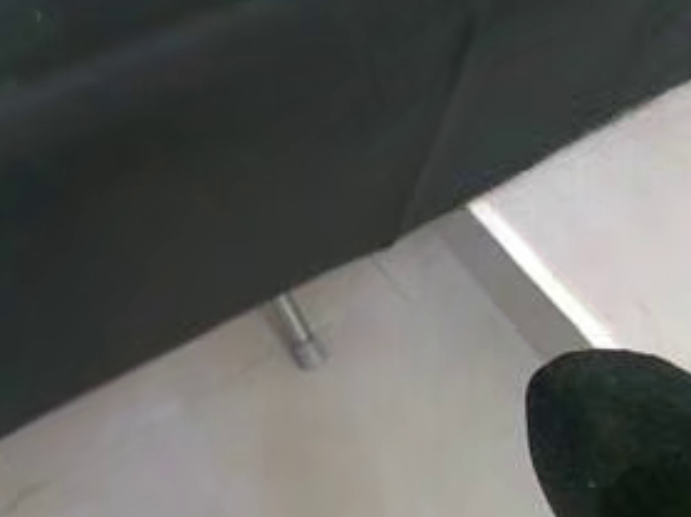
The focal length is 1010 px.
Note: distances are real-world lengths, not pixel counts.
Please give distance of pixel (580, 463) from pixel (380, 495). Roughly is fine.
84cm
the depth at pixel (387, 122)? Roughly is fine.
32cm
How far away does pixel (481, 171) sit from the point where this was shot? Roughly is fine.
39cm
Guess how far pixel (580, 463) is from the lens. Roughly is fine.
9cm
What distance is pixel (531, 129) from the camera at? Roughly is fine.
38cm
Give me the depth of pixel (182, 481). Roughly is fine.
88cm
